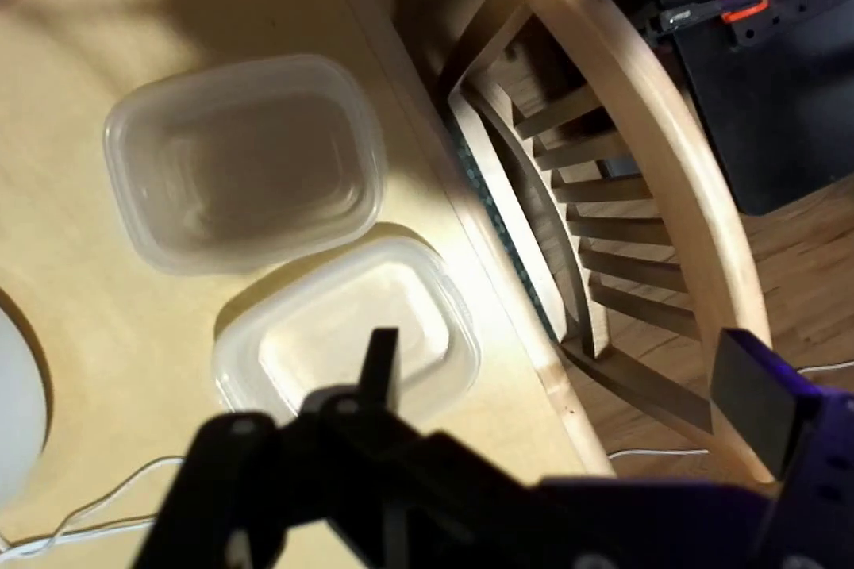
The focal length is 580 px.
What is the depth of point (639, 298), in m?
0.634
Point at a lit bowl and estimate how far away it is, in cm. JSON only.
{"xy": [325, 331], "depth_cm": 55.1}
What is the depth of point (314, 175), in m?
0.519
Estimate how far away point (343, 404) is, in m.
0.115
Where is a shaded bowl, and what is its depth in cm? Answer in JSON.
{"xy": [248, 168], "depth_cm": 51.7}
